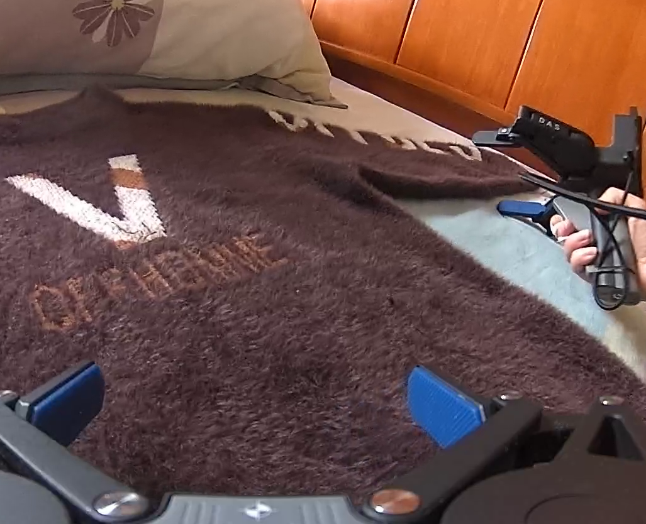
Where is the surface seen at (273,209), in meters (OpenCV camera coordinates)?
(-0.036, -0.038, 0.339)

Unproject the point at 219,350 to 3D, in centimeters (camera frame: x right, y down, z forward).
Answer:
(-4.7, 4.1, 20.7)

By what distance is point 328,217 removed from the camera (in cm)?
35.4

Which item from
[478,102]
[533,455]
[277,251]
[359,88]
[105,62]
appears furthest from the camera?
[359,88]

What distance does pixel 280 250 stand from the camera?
0.295 meters

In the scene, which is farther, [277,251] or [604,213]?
[604,213]

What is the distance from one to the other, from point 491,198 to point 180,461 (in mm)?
496

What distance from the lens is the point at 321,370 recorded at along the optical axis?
217mm

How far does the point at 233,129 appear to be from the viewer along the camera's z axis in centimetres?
46.4

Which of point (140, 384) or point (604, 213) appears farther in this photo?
point (604, 213)

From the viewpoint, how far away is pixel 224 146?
1.374 ft

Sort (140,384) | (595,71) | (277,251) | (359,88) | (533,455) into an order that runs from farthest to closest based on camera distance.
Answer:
(359,88), (595,71), (277,251), (140,384), (533,455)

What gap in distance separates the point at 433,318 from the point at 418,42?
80.0 centimetres

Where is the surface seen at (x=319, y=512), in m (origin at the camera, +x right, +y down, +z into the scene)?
(0.000, 0.037, 0.062)

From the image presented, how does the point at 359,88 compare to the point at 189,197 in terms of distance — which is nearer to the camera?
the point at 189,197

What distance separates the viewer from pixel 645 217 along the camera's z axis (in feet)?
1.126

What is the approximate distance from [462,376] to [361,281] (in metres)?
0.089

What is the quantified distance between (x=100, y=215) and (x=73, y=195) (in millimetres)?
36

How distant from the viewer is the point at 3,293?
0.189m

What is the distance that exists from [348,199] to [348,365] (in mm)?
199

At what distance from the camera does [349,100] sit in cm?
81.7

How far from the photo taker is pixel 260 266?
0.902ft

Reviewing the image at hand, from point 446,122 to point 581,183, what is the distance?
0.531 metres
